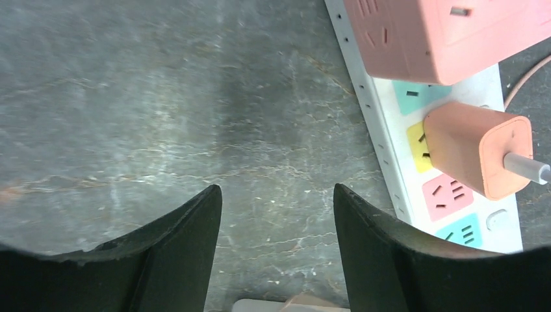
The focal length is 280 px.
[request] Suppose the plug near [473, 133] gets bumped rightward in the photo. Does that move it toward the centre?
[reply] No
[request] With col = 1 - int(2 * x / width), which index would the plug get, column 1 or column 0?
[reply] Column 0
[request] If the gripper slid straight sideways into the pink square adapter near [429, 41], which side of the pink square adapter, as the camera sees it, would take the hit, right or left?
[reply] Left
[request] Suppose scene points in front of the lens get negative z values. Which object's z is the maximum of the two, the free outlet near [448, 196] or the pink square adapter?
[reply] The pink square adapter
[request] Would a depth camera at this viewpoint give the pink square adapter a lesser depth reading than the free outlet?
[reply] Yes
